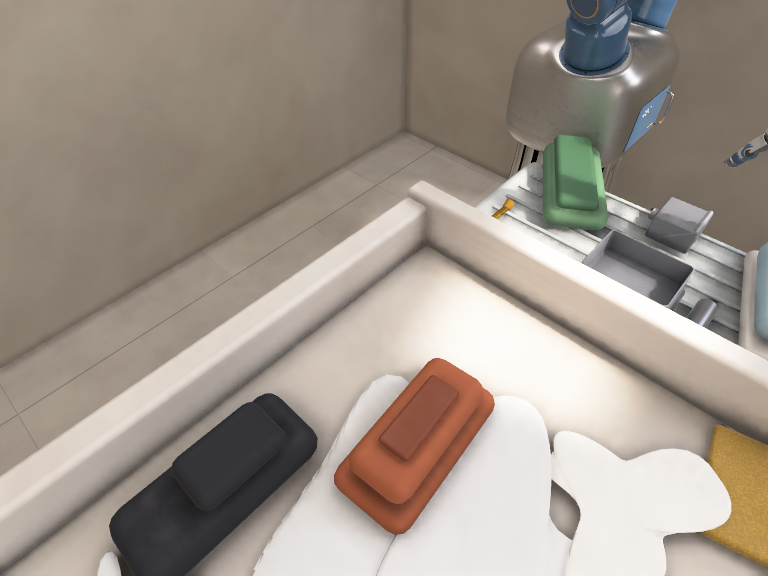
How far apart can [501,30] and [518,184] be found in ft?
4.19

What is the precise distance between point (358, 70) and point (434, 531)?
7.355 ft

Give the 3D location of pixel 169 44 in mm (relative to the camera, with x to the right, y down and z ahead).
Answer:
(-742, -842, 1678)

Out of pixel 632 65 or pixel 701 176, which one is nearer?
pixel 632 65

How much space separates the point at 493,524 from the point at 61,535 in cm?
58.7

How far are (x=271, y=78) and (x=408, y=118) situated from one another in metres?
1.00

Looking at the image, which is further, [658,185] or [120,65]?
[658,185]

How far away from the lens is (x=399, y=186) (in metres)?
2.54

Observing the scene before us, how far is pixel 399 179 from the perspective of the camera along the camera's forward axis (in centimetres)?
258.2

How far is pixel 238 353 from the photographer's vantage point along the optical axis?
77.6 cm

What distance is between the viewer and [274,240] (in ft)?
7.47

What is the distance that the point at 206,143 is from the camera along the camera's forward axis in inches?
77.86

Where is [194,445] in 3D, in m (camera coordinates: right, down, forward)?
(-0.256, 0.213, 0.655)

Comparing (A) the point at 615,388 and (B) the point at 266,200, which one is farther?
(B) the point at 266,200

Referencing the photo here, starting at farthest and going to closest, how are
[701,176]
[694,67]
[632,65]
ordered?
1. [701,176]
2. [694,67]
3. [632,65]

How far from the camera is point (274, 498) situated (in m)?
0.69

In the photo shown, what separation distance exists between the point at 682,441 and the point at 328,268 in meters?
0.63

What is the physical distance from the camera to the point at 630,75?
113.1 cm

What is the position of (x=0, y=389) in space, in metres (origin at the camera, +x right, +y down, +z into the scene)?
(-1.393, 0.369, 1.762)

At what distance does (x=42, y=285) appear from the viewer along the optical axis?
1.78 metres

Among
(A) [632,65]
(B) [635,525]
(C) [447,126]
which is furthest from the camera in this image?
(C) [447,126]

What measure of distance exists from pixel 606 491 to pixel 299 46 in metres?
2.03

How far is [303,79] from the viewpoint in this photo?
7.121 ft
